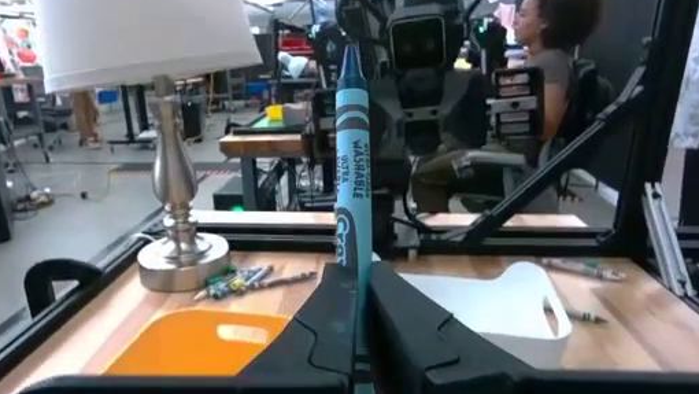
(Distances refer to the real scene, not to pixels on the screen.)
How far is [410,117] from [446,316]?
31.1cm

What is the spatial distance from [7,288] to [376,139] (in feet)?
9.071

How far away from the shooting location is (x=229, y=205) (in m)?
2.233

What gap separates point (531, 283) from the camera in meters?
0.447

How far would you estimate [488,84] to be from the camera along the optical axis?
0.354 metres

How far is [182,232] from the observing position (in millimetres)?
594

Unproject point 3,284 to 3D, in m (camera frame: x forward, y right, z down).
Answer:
(2.338, -1.954, 0.494)

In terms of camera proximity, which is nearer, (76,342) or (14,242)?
(76,342)

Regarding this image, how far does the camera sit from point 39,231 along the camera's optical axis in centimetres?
310.0

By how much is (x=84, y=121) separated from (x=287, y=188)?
4.089 metres

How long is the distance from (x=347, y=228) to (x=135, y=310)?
1.670 ft

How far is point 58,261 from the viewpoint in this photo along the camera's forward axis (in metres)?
0.544

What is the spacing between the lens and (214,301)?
545 millimetres

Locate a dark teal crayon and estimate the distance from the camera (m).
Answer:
[348, 165], 0.109 m

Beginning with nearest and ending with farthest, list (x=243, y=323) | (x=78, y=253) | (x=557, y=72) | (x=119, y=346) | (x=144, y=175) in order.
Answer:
(x=243, y=323)
(x=119, y=346)
(x=557, y=72)
(x=78, y=253)
(x=144, y=175)

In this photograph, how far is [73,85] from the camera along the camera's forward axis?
434mm

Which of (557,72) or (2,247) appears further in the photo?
(2,247)

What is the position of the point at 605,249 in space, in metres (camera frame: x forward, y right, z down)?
(0.658, 0.365, 0.075)
